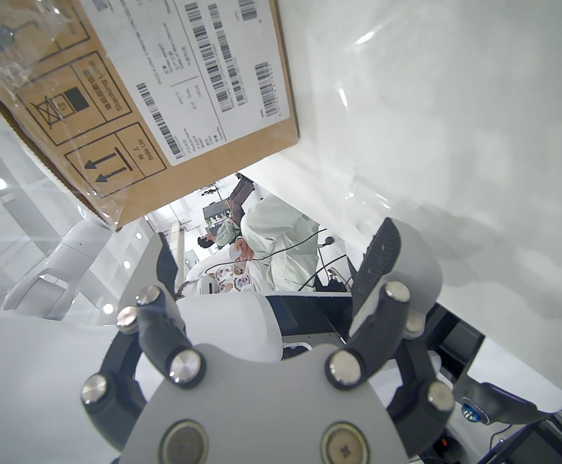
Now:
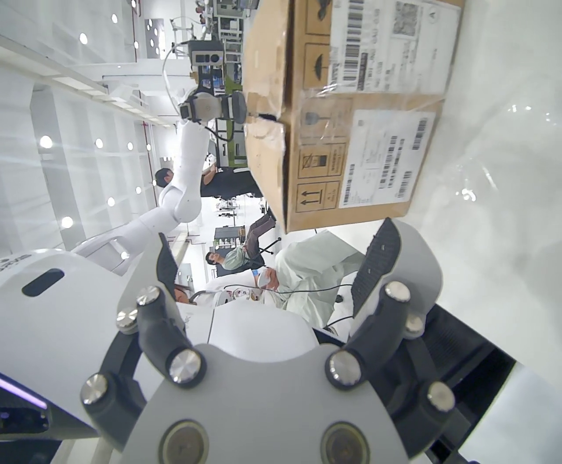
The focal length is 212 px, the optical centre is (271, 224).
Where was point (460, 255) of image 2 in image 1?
[368, 182]
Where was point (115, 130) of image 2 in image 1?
hidden
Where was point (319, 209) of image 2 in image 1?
[138, 180]
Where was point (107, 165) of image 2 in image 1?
hidden
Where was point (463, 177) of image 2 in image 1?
[328, 30]
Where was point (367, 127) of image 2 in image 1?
[121, 6]
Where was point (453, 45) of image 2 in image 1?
out of view
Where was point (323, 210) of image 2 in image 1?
[145, 179]
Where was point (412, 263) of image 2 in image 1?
on the gripper
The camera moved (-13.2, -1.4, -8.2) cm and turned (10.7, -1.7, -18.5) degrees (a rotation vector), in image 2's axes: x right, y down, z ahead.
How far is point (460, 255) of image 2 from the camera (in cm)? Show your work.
In image 1: (368, 182)
Lens distortion: too large to triangulate
Estimated depth ≈ 20.0 cm
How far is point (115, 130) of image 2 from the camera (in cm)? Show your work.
In image 1: hidden, so can't triangulate
Estimated depth ≈ 497.3 cm
